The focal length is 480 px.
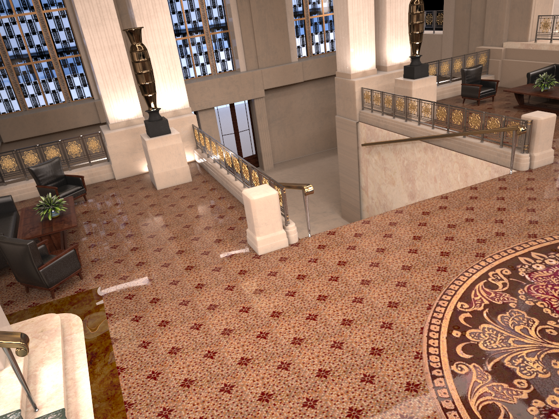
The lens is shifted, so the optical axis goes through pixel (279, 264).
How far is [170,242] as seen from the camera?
716 centimetres

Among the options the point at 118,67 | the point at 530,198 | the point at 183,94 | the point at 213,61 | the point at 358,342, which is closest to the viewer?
the point at 358,342

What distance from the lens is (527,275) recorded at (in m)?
5.29

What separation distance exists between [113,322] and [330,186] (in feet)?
39.7

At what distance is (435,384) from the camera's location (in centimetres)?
407

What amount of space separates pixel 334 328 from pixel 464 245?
2255 millimetres

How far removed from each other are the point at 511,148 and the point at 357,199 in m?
5.18

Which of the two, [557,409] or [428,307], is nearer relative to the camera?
[557,409]

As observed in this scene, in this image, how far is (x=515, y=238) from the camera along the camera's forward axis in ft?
19.7

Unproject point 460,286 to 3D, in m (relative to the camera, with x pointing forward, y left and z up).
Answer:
(5.27, -1.98, -0.24)

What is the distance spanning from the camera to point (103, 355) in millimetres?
4977

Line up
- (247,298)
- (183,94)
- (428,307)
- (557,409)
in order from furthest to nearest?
(183,94) > (247,298) > (428,307) > (557,409)

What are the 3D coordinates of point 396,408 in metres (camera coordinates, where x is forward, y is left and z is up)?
(3.89, -0.94, -1.16)

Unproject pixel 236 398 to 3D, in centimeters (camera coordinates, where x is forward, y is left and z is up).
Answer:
(421, 37, -117)

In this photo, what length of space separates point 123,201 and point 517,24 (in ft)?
36.5

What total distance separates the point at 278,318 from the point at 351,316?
777 millimetres

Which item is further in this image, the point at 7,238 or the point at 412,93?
the point at 412,93

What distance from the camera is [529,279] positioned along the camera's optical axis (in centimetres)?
523

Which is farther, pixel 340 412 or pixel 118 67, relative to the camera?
pixel 118 67

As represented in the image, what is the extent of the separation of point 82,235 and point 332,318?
478 cm

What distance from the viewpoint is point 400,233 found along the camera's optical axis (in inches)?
256

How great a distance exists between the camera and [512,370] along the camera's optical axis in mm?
4101

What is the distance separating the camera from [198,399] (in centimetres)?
425
